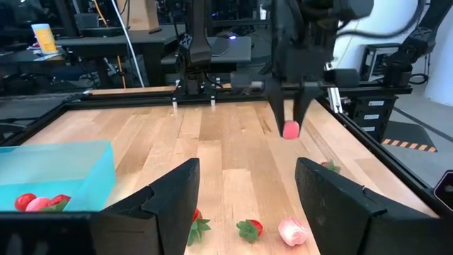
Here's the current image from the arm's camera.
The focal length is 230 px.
<question>If I want a cropped picture showing the red fruit @ (25, 198) without the red strawberry @ (250, 227), should I cut from the right or left side?
(A) left
(B) right</question>
<answer>B</answer>
<question>Would a small move of the gripper to the camera's right take it farther from the pale pink fruit @ (294, 233)?
(A) no
(B) yes</question>
<answer>A</answer>
<question>For an arm entering from the left edge of the camera's view, which of the red fruit @ (25, 198) or the red strawberry @ (250, 227) is first in line?
(A) the red fruit
(B) the red strawberry</question>
<answer>A</answer>
